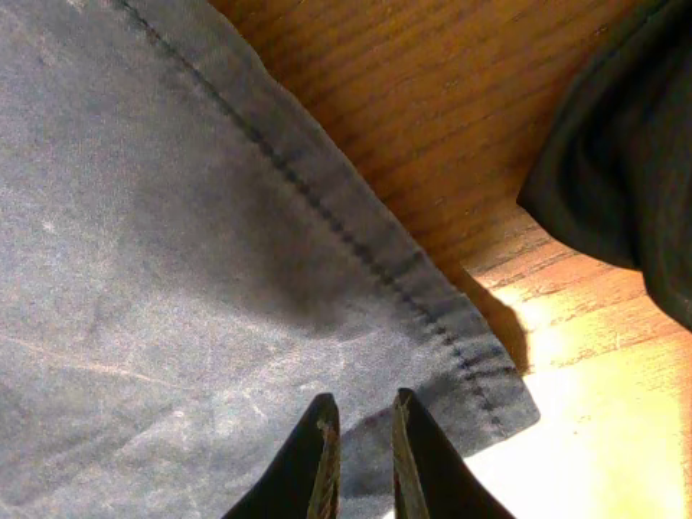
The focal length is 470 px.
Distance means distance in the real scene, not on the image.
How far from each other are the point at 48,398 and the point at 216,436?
5.7 centimetres

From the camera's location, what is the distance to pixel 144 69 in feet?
0.353

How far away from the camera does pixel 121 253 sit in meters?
0.126

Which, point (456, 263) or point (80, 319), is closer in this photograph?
point (456, 263)

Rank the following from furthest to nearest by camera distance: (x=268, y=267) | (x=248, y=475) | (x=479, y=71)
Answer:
(x=248, y=475) > (x=268, y=267) > (x=479, y=71)

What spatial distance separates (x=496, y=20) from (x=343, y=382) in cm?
9.4

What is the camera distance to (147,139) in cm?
11.4

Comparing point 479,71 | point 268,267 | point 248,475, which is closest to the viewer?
point 479,71

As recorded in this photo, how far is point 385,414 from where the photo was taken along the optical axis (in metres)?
0.128

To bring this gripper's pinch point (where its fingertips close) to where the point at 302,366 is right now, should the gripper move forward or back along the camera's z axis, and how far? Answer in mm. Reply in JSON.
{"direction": "forward", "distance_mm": 33}

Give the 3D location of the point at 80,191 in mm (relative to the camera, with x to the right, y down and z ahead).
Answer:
(-68, -18, 122)

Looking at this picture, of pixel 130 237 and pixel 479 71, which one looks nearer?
pixel 479 71

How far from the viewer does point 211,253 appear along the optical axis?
121mm

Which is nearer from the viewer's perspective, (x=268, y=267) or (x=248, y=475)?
(x=268, y=267)

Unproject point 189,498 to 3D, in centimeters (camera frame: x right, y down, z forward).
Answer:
(-5.2, 7.9, 15.6)

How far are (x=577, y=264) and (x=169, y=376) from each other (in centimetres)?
11.4

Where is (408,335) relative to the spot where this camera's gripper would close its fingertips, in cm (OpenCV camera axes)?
(1.3, -1.5, 2.4)

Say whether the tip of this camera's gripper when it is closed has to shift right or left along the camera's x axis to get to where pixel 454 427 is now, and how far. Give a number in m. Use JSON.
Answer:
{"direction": "right", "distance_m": 0.026}

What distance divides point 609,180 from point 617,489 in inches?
3.57

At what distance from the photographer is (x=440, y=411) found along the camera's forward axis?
12.4cm

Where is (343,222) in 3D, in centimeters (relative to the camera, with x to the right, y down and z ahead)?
(0.0, -0.9, 11.2)

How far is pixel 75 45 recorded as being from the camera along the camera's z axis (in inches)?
4.25

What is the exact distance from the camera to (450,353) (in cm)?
11.7

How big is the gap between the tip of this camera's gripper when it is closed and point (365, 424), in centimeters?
3.7

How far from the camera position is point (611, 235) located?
0.094 meters
